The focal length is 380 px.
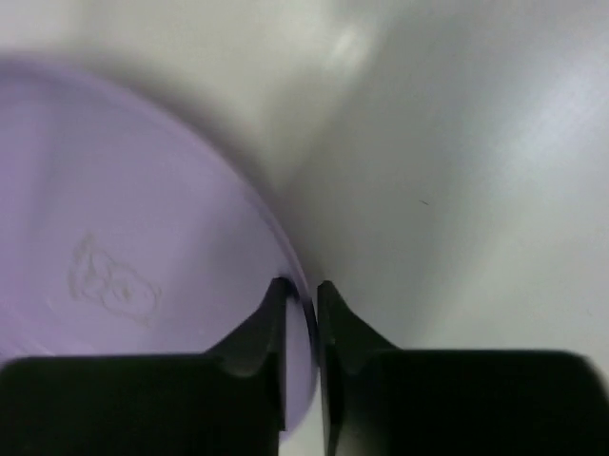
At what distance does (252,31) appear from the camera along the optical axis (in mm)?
114

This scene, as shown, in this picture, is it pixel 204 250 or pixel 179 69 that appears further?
pixel 204 250

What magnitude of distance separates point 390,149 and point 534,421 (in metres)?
0.102

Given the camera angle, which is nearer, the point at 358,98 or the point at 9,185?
the point at 358,98

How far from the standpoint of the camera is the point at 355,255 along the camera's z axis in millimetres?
144

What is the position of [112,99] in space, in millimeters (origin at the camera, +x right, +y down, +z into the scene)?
(-67, -45, 125)

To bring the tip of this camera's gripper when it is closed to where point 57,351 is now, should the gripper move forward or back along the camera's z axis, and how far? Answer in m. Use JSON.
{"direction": "forward", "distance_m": 0.046}

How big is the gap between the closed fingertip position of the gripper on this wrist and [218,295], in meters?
0.039

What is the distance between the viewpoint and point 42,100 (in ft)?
0.426

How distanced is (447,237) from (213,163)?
0.287 feet

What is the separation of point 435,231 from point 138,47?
0.389 feet

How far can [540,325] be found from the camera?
5.70 inches

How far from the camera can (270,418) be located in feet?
0.226

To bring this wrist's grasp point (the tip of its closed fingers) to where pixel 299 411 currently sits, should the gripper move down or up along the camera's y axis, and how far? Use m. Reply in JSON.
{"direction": "down", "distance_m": 0.068}

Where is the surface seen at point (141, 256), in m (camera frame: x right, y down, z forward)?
(-0.071, 0.010, 0.156)

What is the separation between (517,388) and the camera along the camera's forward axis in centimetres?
3.2

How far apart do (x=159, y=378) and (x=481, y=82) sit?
11.4 centimetres

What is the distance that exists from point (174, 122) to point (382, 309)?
0.107 m

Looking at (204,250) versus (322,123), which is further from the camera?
(204,250)

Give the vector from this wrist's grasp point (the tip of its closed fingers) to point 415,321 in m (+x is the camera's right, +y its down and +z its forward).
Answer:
(0.046, 0.015, 0.006)

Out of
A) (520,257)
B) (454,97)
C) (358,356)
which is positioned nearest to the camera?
(358,356)

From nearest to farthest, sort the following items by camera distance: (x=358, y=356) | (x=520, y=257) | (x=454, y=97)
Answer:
1. (x=358, y=356)
2. (x=454, y=97)
3. (x=520, y=257)

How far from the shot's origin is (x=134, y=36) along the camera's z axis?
121 mm

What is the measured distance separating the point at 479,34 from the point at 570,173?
2.05 inches

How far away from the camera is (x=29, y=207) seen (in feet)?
0.497

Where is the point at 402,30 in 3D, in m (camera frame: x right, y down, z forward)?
(0.026, -0.058, 0.106)

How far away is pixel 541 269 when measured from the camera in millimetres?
133
